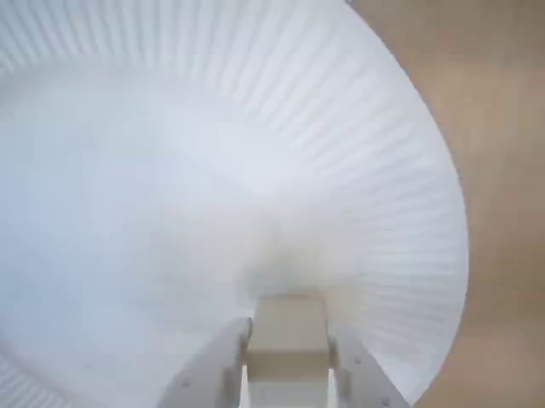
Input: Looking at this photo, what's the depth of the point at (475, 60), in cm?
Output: 9.3
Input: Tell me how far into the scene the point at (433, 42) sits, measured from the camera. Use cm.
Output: 9.2
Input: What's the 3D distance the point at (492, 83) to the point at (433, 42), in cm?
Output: 2.4
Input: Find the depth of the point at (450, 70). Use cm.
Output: 9.4
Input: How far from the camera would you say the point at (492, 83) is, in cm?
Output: 9.5
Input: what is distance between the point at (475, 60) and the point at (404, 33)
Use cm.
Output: 2.5
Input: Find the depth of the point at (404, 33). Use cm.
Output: 9.2
